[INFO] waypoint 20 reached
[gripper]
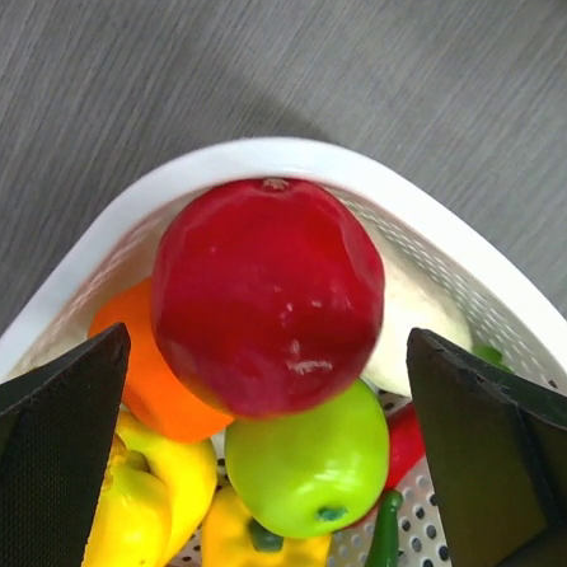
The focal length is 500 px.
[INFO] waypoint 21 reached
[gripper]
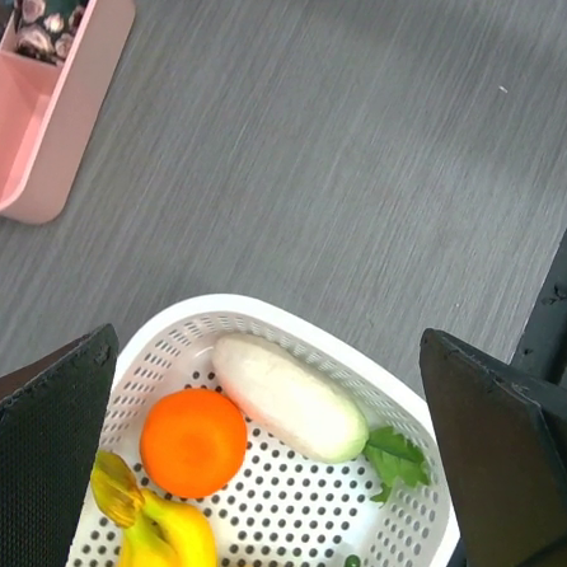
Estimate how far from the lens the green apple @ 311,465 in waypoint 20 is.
0.209 m
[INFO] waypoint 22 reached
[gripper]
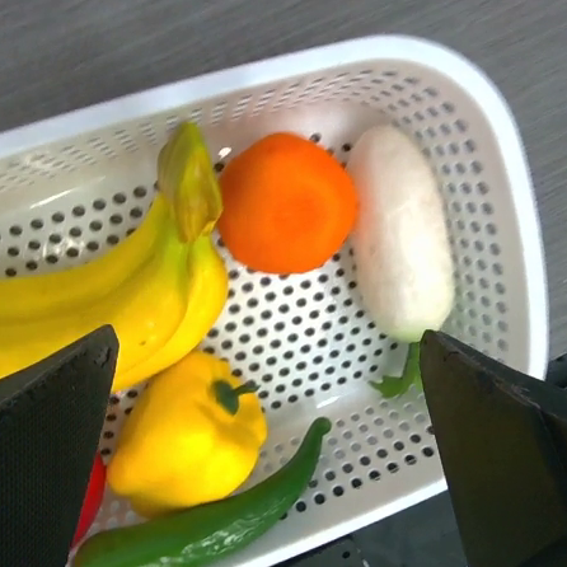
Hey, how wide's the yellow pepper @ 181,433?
0.072 m
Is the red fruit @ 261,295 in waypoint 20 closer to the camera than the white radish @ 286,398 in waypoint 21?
yes
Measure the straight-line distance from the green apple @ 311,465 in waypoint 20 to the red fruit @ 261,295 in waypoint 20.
0.106 m
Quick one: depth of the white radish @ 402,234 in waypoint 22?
0.270 m
